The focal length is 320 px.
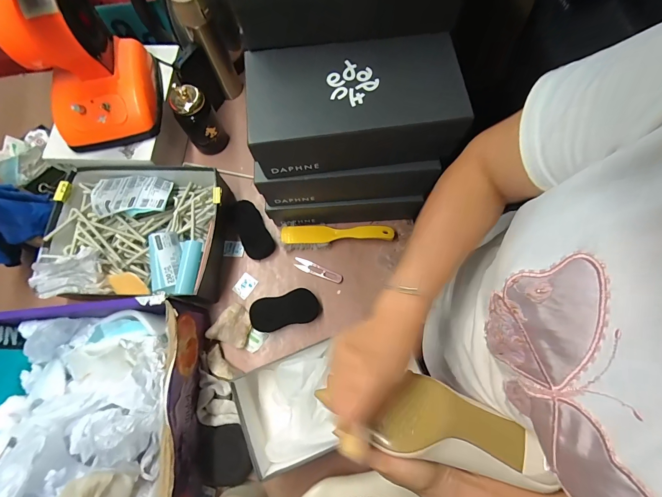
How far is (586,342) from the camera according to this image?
0.21 m

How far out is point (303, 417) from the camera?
0.52 m

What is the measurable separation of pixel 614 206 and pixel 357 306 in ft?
1.55

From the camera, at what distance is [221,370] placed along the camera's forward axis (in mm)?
566

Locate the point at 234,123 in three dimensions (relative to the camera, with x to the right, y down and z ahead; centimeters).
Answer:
(-22.6, -29.1, 73.5)

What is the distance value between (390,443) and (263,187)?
399 mm

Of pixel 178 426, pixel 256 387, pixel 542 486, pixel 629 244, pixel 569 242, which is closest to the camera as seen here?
pixel 629 244

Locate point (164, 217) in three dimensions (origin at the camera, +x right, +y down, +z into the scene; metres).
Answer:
(-0.339, -0.063, 0.643)

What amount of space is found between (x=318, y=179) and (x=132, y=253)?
401mm

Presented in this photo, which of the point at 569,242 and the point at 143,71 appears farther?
the point at 143,71

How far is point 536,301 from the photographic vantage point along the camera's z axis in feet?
0.77

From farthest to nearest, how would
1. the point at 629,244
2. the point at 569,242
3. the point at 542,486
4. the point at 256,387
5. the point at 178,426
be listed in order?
the point at 256,387 → the point at 178,426 → the point at 542,486 → the point at 569,242 → the point at 629,244

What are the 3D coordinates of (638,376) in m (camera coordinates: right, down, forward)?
(0.178, 0.074, 0.183)

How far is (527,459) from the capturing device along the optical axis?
309mm

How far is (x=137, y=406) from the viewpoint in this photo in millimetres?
468

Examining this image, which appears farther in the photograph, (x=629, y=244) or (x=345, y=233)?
(x=345, y=233)

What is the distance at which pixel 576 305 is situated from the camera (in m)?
0.21

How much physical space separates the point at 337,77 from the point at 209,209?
38.8cm

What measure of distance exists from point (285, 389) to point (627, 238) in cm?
48.0

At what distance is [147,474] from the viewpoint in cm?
45.3

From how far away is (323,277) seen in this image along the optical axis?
25.34 inches

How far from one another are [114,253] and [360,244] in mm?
483

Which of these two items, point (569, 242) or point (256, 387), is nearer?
point (569, 242)
